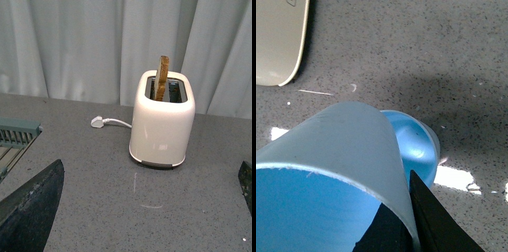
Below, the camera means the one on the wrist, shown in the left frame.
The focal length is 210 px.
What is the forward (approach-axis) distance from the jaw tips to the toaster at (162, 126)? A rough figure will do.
288 mm
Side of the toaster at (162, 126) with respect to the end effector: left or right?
right
